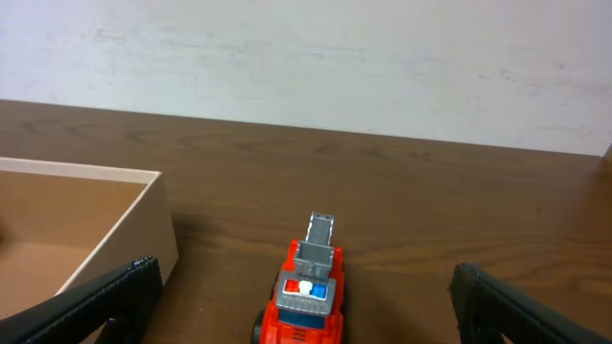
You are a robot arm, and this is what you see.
- forward reach from the gripper tips to the fire truck at (306, 292) (millimeters): 84
- the fire truck at (306, 292) lateral position vs fingertips (millimeters; positive means left): -2
- up-down alignment to the fire truck at (306, 292), tool frame (millimeters; positive means down): 90
